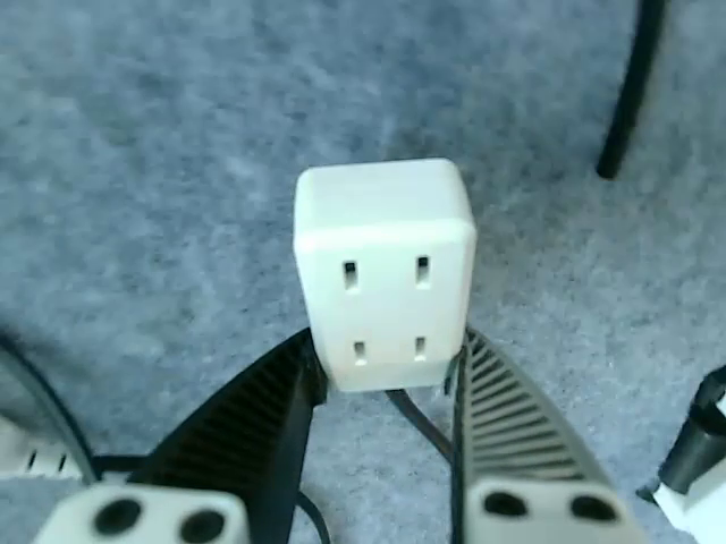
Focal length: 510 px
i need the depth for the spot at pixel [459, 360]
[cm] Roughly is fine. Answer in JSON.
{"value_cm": 12}
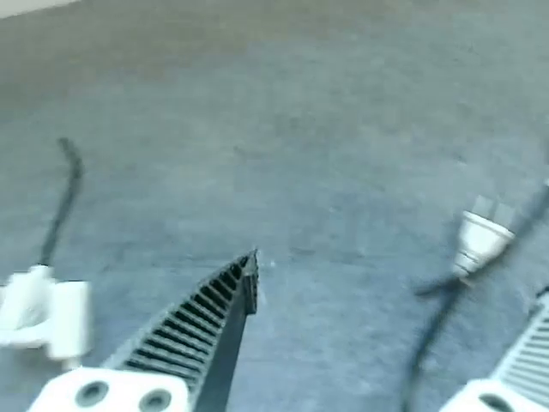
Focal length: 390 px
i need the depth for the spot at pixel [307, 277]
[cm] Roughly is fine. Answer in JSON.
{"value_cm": 27}
